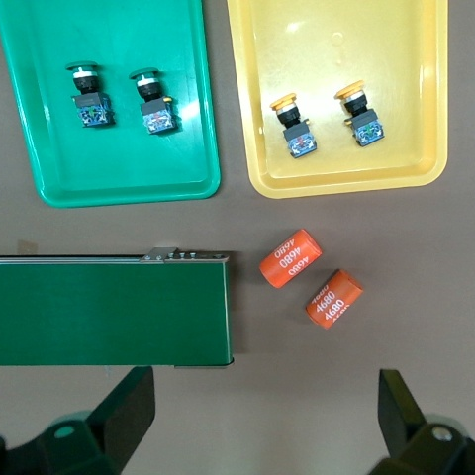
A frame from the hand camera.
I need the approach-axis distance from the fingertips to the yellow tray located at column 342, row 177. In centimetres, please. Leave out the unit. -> 38.4
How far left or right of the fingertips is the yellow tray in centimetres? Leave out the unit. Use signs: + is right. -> 8.1
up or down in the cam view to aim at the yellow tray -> up
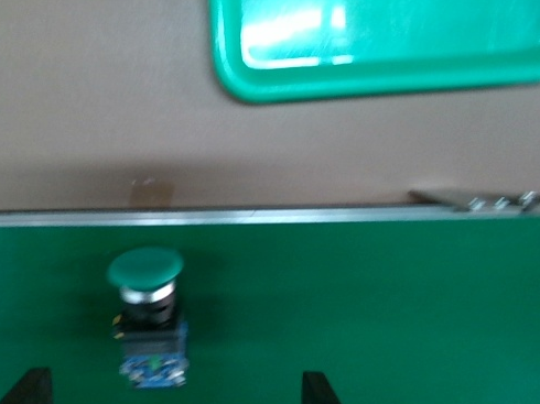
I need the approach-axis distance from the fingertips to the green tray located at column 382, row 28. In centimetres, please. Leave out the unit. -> 14.0
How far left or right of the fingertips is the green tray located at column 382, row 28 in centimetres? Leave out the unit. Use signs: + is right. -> 12.9
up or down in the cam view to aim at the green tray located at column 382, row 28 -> up
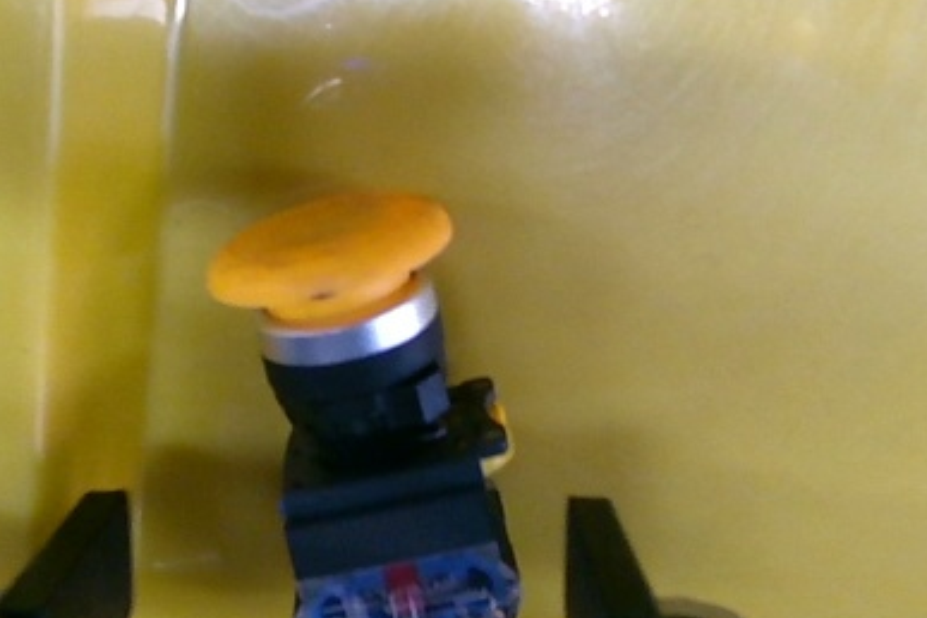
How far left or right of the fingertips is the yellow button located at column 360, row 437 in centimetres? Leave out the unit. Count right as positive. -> 0.2
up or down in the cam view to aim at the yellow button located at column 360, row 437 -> up
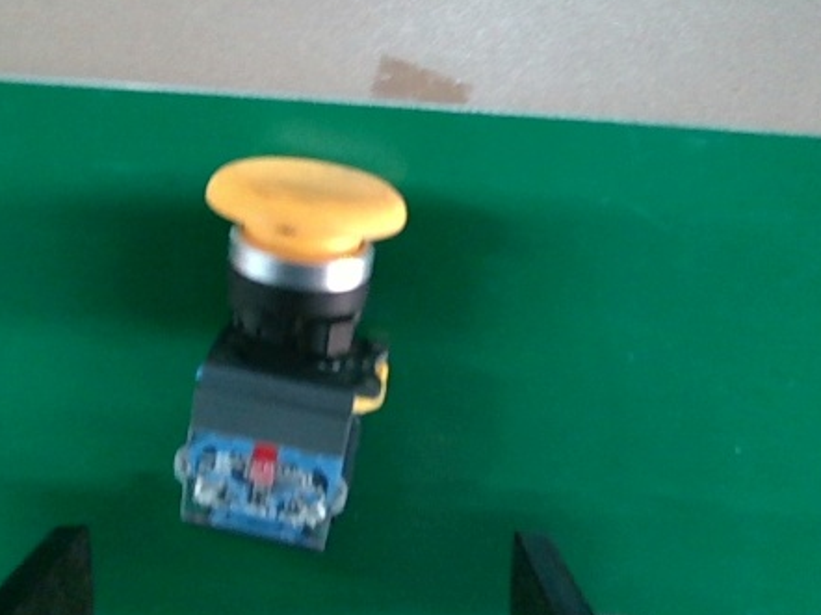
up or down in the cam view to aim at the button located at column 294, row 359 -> up
